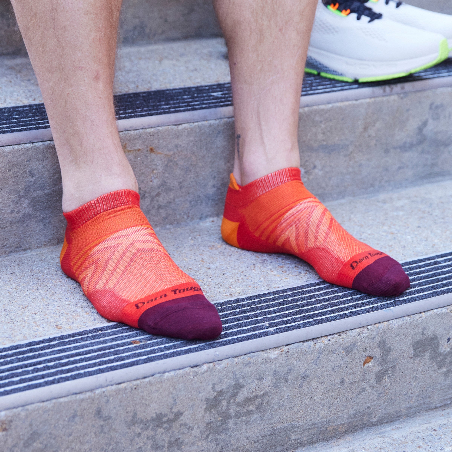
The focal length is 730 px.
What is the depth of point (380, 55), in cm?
109.1
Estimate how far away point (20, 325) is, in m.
0.771
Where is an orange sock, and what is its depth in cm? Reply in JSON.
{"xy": [305, 234], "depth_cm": 87.4}
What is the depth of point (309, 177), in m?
1.077
